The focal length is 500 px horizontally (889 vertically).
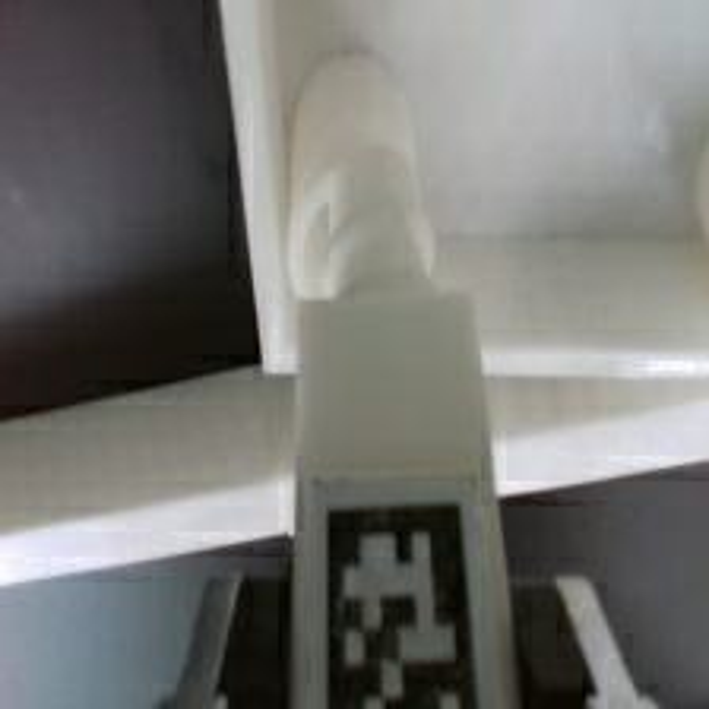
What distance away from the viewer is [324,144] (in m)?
0.12

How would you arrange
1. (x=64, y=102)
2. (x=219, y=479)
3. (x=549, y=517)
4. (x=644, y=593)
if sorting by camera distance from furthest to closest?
(x=644, y=593) > (x=549, y=517) > (x=219, y=479) > (x=64, y=102)

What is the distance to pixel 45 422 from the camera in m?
0.19

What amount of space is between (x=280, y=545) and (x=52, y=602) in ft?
0.42

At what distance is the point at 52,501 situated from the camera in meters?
0.17

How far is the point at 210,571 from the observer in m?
0.25

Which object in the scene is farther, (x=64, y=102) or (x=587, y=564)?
(x=587, y=564)

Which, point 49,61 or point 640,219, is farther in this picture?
point 640,219

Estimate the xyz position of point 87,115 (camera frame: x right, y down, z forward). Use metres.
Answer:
(-0.074, -0.036, 0.136)

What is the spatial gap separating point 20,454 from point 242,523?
86 mm

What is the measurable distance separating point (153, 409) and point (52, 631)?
0.519 feet

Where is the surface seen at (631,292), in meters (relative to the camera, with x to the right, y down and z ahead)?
(0.086, -0.010, 0.158)

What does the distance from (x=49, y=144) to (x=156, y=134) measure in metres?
0.03

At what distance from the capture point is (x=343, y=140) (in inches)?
4.43

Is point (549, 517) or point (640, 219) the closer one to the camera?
point (640, 219)

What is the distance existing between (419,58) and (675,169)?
0.08 meters

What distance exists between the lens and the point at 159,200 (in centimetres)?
15.0

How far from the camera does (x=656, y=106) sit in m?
0.14

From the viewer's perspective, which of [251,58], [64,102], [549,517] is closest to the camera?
[251,58]

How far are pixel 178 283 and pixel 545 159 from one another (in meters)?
0.12

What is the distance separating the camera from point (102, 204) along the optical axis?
0.15 m

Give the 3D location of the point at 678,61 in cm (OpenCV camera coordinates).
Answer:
(8.2, -4.2, 12.9)

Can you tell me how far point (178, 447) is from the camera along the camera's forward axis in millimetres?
175
